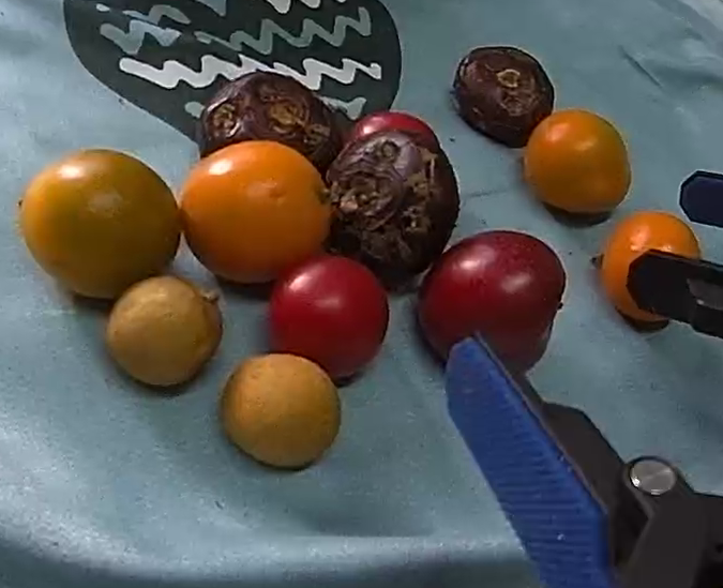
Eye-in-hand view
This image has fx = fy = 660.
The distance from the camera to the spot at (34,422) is 0.139 m.
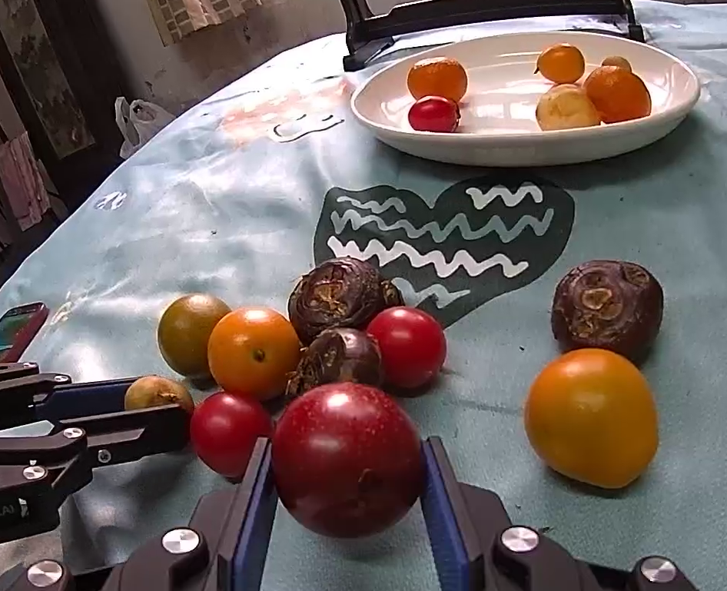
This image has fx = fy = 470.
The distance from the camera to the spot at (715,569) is 0.086 m.
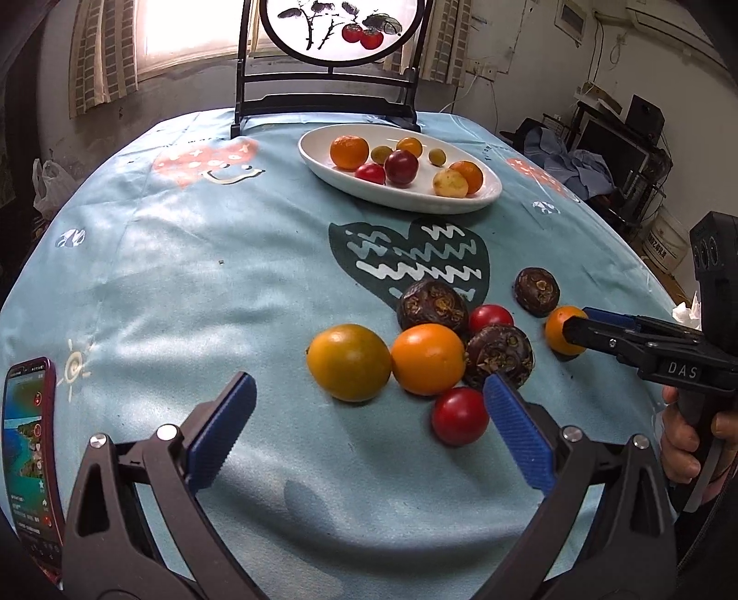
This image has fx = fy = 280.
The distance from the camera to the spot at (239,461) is 0.106 m.
